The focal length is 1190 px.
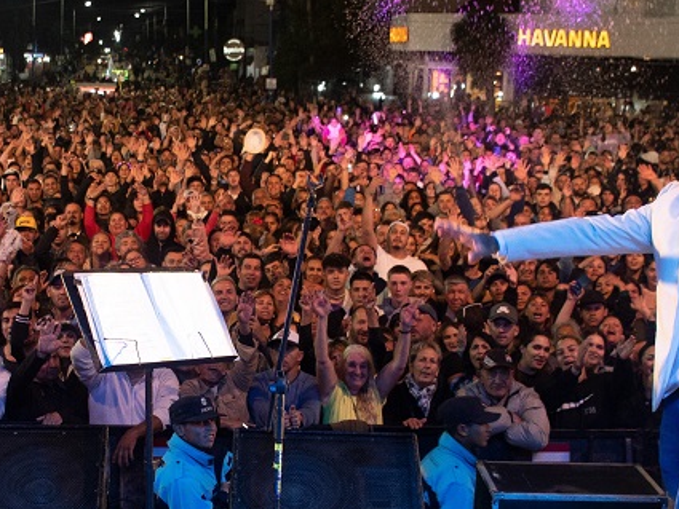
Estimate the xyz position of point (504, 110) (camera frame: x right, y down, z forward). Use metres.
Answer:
(4.12, -3.62, 31.17)

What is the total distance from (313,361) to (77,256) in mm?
2351

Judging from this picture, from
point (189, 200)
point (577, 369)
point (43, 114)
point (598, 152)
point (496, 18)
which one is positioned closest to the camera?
point (577, 369)

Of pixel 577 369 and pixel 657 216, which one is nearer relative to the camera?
pixel 657 216

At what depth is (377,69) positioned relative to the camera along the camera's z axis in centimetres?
4468

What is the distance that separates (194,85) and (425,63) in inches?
528

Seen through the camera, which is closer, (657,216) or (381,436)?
(657,216)

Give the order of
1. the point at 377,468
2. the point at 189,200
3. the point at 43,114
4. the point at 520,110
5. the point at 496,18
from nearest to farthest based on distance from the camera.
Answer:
the point at 377,468
the point at 189,200
the point at 43,114
the point at 520,110
the point at 496,18

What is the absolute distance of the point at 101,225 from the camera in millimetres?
10628

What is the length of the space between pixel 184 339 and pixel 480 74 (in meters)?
33.9

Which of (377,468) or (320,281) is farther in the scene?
(320,281)

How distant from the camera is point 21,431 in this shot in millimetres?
5189

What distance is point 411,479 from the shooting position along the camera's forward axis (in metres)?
5.17

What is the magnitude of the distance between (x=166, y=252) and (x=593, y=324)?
12.4 ft

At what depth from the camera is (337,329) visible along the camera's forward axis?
7216 mm

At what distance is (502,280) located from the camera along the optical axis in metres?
8.08

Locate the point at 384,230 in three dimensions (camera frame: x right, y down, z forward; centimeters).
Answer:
(36, -19, 988)

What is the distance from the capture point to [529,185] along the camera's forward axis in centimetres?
1359

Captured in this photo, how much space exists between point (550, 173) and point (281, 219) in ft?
17.2

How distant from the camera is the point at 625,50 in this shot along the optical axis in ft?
131

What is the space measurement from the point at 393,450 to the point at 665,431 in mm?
1468

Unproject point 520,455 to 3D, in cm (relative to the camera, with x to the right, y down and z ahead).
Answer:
(90, 101, 609)

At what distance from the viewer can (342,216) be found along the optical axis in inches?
406
